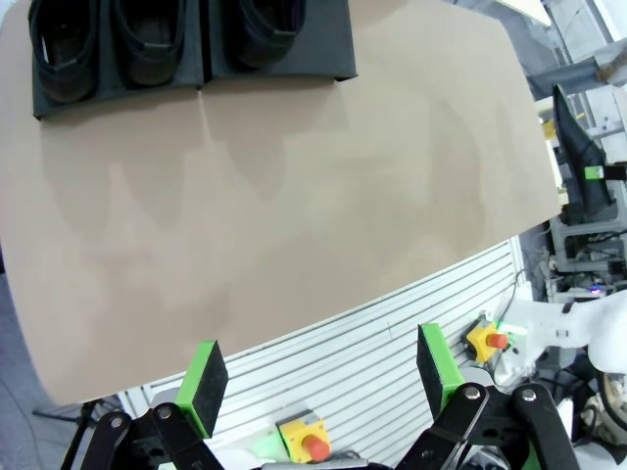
Q: Going by depth from the camera, is the spot at (521, 222) the nearer one relative to the spot at (258, 152)?
A: No
Q: Camera distance of the spot at (139, 79)? Give it in inches. Round it. Use a full sentence.
A: Looking through the camera, the spot at (139, 79) is about 12 inches away.
Q: Distance of the spot at (412, 166) from camera < 50 inches?
A: Yes
